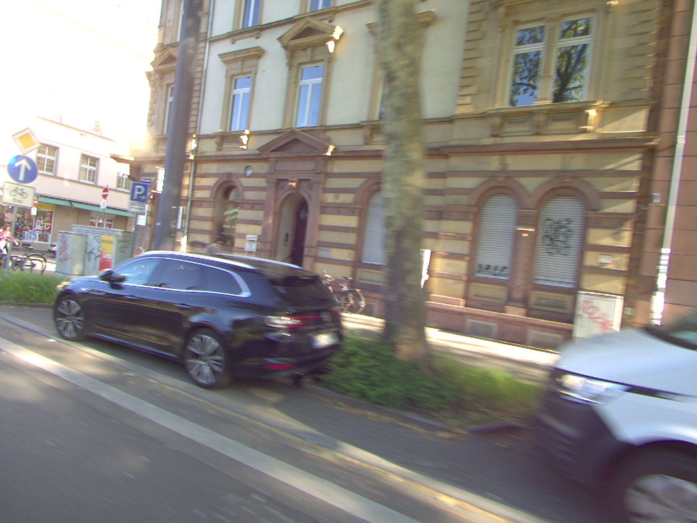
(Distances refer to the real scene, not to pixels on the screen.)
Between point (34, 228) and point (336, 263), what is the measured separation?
24515 millimetres

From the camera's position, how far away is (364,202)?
1346 cm

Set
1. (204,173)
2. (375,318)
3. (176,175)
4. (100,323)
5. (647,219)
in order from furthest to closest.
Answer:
(204,173)
(375,318)
(647,219)
(176,175)
(100,323)

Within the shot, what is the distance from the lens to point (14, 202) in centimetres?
872

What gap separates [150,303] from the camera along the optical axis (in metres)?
5.25

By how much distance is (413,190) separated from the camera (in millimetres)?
5183

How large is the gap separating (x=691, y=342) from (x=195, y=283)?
4552 mm

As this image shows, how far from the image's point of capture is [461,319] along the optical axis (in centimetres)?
1134

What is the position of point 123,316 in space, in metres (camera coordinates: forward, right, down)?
(5.48, -2.95, 0.69)

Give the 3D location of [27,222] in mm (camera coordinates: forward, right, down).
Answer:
(27046, -20929, -2474)

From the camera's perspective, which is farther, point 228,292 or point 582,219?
point 582,219

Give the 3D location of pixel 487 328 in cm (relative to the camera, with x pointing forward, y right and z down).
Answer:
(1105, 351, 163)

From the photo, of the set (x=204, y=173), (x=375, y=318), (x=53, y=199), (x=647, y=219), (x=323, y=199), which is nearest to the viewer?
(x=647, y=219)

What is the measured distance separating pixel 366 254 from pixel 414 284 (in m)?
8.22

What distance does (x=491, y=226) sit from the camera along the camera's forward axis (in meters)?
11.6

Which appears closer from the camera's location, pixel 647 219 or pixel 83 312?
pixel 83 312

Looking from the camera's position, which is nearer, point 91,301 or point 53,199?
point 91,301

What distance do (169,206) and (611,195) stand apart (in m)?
9.77

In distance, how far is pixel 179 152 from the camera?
9131 millimetres

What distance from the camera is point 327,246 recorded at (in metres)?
13.7

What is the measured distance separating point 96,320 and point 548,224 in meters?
10.0

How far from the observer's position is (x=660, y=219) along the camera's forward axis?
959 centimetres

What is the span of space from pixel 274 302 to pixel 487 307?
7.96 m
